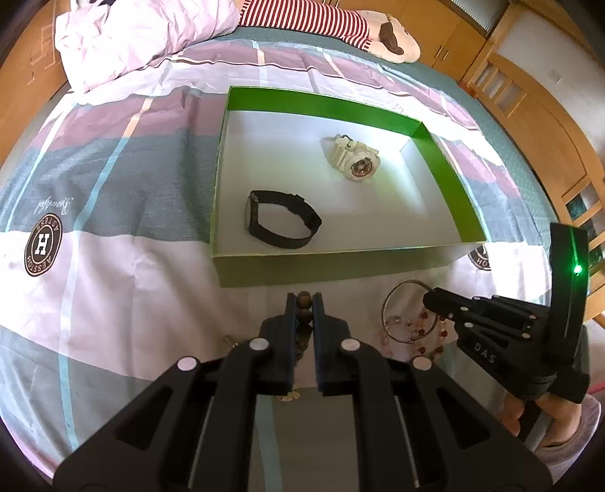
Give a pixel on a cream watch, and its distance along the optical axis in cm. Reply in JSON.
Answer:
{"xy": [354, 158], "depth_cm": 25.5}

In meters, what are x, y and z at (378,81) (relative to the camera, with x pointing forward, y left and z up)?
(0.503, -0.208, 0.435)

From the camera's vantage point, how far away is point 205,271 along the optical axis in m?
0.193

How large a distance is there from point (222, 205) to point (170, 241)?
0.210 feet

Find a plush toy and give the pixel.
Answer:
[393, 41]

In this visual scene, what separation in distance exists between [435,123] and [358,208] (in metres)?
0.429

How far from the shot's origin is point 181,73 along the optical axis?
33.0 centimetres

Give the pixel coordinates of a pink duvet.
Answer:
[144, 38]

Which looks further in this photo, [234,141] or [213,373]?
[234,141]

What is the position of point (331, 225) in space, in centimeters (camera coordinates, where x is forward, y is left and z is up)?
(24.8, -3.1, 1.7)

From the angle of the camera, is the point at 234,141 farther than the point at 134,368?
Yes

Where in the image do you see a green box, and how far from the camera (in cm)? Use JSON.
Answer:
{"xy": [447, 190], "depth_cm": 26.1}

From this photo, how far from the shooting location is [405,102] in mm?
479

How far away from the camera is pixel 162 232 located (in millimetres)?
196

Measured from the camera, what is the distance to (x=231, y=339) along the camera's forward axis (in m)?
0.174

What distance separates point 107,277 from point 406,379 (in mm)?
241

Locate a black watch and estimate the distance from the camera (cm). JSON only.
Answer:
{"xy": [284, 224], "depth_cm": 23.4}

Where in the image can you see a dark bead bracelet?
(304, 303)

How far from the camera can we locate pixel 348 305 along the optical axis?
0.212 metres

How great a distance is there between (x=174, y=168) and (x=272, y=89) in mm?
145

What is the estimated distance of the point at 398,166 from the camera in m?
0.329

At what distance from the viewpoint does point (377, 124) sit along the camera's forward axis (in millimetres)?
290

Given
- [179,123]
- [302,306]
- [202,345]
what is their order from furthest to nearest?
[179,123] → [202,345] → [302,306]
